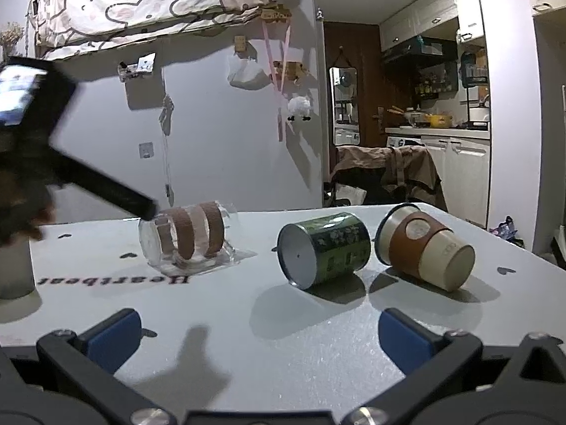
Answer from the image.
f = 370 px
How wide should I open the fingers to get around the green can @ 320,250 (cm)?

Approximately 7 centimeters.

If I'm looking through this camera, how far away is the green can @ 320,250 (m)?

0.37 meters.

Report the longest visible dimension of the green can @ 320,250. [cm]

I make the green can @ 320,250 about 11 centimeters.

